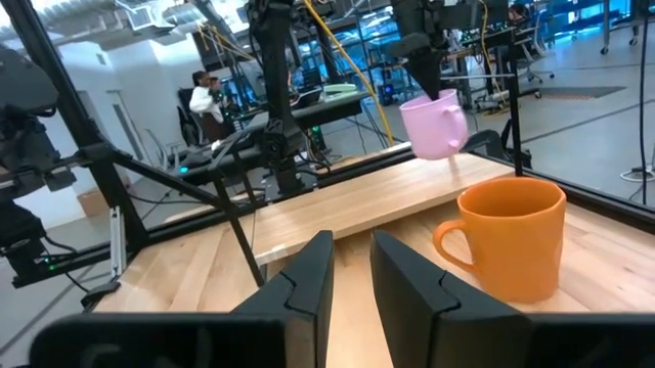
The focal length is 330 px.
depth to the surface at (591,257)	13.2 inches
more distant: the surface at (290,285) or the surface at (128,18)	The surface at (128,18)
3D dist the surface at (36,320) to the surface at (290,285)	124.1 inches
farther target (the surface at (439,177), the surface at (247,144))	The surface at (247,144)
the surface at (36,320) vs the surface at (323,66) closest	The surface at (323,66)
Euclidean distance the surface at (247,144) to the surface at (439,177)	16.2 inches
